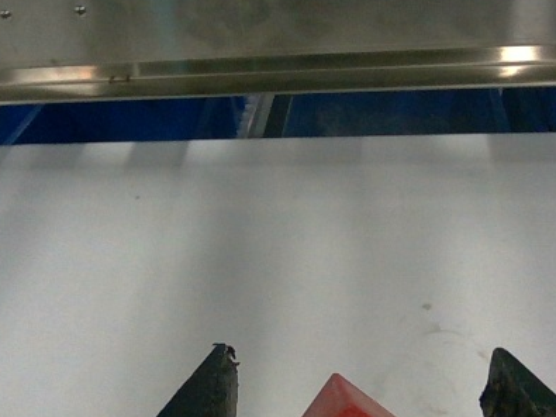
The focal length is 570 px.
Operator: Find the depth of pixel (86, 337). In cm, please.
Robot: around 41.2 cm
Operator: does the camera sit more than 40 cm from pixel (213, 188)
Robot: yes
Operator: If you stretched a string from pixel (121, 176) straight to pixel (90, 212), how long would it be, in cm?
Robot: around 4.3 cm
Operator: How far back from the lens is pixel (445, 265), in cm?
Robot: around 40.5 cm
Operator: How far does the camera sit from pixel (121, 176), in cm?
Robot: around 51.4 cm
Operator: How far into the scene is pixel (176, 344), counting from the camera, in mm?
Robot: around 397 mm
